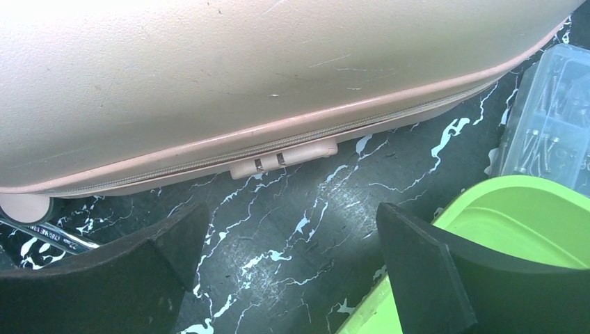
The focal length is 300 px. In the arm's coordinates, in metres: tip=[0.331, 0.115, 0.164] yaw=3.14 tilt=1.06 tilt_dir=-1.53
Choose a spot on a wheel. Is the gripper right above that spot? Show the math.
Wheel: pixel (27, 209)
Spot straight below the gripper: (303, 217)
Error right in the image ≈ -0.245 m
Error up in the image ≈ 0.010 m
Image right, in the arm's axes = (cos(yaw), sin(yaw)) = (cos(3.14), sin(3.14)) = (-1.000, 0.002)
Image up, in the arm's axes = (-sin(yaw), cos(yaw)) = (-0.002, -1.000)
Move = error right × image right + error up × image up = -0.245 × (-1.000, 0.002) + 0.010 × (-0.002, -1.000) = (0.245, -0.010) m
Goal = tip + move = (0.331, 0.115) + (0.245, -0.010) = (0.576, 0.105) m
Length of the move = √(0.245² + (-0.010)²) = 0.245 m
Lined up (within 0.02 m)? 0.245 ≥ 0.02, so no
